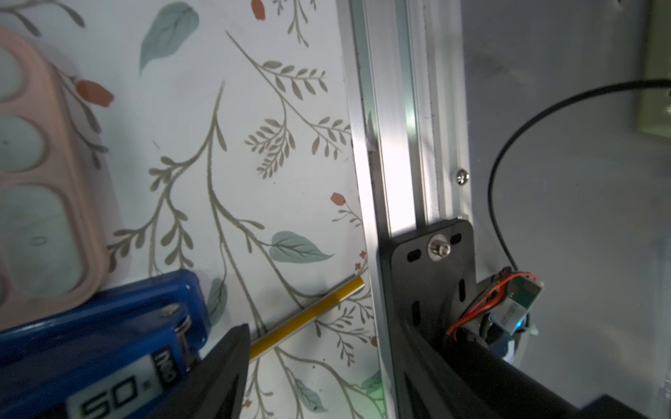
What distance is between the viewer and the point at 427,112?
0.473ft

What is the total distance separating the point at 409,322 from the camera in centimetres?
14.3

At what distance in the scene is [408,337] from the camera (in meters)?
0.092

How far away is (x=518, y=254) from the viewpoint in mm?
191

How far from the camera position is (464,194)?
0.529 ft

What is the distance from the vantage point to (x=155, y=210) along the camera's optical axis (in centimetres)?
9.6

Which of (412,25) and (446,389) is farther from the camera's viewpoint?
(412,25)

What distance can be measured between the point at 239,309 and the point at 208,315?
0.013 metres

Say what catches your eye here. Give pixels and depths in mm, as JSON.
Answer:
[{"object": "blue box", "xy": [108, 326], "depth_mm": 78}]

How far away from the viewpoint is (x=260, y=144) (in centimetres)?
10.9

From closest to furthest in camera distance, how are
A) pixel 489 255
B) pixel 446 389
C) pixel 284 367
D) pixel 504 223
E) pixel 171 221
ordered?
1. pixel 446 389
2. pixel 171 221
3. pixel 284 367
4. pixel 489 255
5. pixel 504 223

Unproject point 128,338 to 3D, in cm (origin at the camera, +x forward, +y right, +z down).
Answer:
(7.0, -5.9, 3.7)

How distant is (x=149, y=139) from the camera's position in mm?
93

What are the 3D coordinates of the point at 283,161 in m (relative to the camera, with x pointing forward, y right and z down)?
(0.114, -0.020, -0.020)

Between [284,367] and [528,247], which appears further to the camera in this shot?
[528,247]

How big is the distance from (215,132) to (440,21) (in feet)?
0.469

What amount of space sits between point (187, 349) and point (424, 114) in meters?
0.158

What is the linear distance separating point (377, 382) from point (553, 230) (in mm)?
197
